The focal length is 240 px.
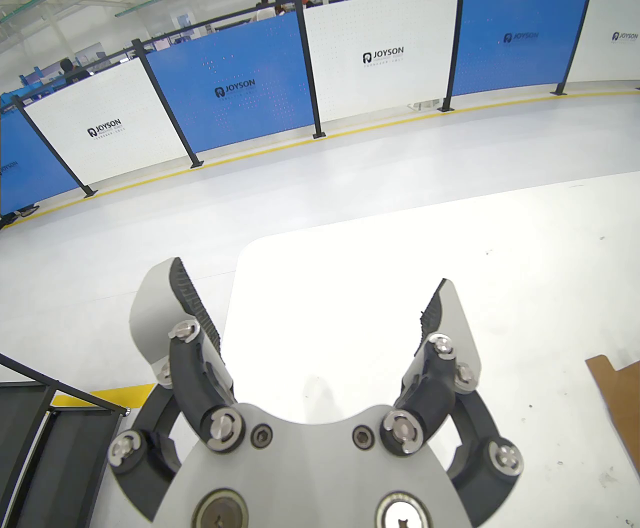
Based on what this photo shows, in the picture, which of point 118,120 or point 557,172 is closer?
point 557,172

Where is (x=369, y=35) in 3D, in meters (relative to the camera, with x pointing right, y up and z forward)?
(0.499, 1.963, 1.897)

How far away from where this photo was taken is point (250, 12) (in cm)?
182.9

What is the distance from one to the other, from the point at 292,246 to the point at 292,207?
4.252 ft

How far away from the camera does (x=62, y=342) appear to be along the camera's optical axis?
4.010 feet

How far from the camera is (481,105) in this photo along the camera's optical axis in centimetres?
230.7

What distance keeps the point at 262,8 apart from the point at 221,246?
199.9 centimetres

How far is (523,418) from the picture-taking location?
202 mm

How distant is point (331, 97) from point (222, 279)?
1999 millimetres

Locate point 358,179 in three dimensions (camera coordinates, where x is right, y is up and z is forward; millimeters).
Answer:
(352, 649, 1736)

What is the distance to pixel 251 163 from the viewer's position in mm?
2260

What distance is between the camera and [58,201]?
8.280 ft

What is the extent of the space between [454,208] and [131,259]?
1.866 metres

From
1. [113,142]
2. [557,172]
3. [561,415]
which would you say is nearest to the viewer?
[561,415]

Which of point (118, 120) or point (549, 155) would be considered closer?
point (549, 155)

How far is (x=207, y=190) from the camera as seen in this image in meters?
2.058

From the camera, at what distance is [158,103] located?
6.749 ft

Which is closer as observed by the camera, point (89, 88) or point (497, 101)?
point (89, 88)

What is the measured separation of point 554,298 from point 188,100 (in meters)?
2.780

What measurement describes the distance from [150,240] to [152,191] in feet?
2.890

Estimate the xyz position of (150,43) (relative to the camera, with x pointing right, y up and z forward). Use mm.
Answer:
(-1308, 1855, 1794)

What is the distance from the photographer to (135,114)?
2081 millimetres

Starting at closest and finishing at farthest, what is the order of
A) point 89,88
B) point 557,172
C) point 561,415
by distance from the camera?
point 561,415, point 557,172, point 89,88
